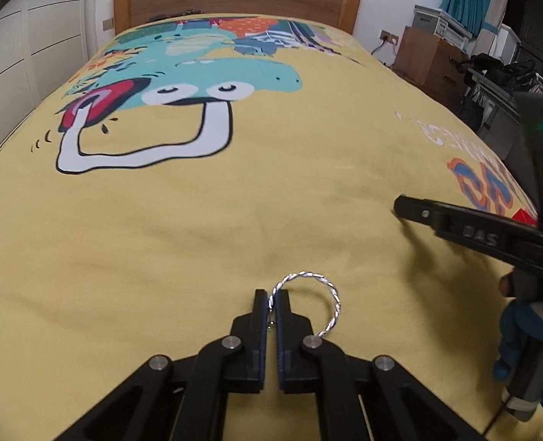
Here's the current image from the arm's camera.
The actual distance between the point at <361, 290> and the point at <456, 297> is close to 9 centimetres.
In camera coordinates, the point at <361, 290> has a depth of 14 centimetres.
Relative to the camera, the point at <462, 185> sits at a depth of 23 centimetres.
